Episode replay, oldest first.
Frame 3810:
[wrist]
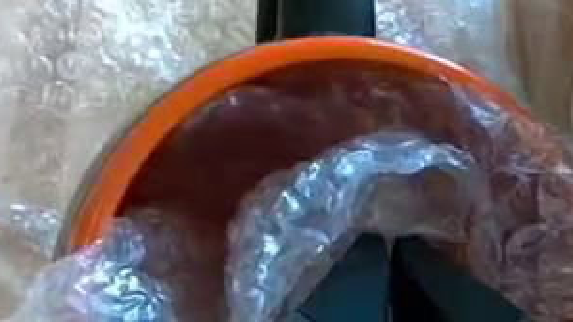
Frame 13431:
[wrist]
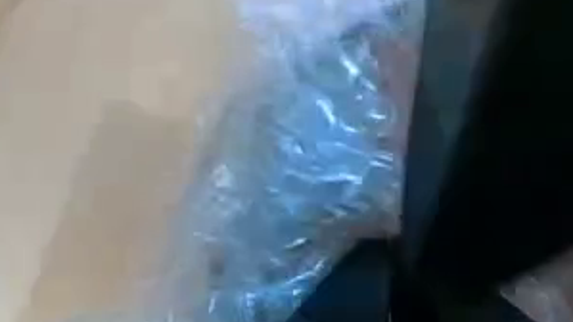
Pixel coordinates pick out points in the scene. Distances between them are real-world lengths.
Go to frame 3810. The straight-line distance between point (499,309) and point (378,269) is 0.8 inches.
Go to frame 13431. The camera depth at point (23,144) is 6.1 inches.
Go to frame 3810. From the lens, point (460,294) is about 3.1 inches away.
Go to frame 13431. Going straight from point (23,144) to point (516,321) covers 4.9 inches.
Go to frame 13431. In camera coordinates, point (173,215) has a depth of 6.1 inches.
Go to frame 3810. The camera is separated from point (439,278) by 3.3 inches.
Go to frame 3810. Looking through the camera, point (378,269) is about 3.5 inches away.
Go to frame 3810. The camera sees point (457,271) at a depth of 3.4 inches.
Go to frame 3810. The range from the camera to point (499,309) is 2.9 inches.
